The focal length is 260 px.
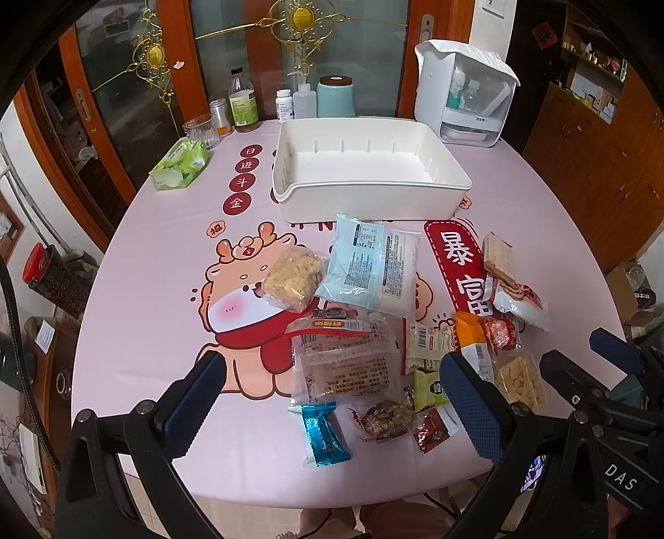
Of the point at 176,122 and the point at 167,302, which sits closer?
the point at 167,302

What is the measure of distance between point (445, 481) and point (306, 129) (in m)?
0.628

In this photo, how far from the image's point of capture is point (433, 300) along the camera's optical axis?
32.7cm

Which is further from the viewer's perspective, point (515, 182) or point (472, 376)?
point (515, 182)

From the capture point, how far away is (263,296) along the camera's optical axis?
328mm

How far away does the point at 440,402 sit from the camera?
0.764 ft

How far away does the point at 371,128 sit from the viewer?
1.531 ft

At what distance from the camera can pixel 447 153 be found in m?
0.389

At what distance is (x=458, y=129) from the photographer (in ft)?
1.716

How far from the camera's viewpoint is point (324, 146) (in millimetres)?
498

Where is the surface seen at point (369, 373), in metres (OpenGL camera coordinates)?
(0.038, -0.090, -0.237)

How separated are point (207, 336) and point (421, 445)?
288 mm

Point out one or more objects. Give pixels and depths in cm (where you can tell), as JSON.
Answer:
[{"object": "empty white bin", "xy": [369, 203], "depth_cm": 36.4}, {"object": "clear printed packet", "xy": [344, 360]}, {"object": "green tissue pack", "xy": [180, 164], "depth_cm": 45.8}, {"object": "glass", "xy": [201, 128]}, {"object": "large pale blue bag", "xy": [369, 265], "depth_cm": 32.2}, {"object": "blue foil sweet", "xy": [324, 433], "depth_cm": 21.7}]

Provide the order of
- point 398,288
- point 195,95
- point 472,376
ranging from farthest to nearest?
1. point 195,95
2. point 398,288
3. point 472,376

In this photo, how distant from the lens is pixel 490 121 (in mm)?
492

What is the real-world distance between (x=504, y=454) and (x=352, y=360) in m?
0.203

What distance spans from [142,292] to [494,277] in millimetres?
543

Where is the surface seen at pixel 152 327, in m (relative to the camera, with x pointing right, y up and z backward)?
(-0.257, -0.068, -0.300)
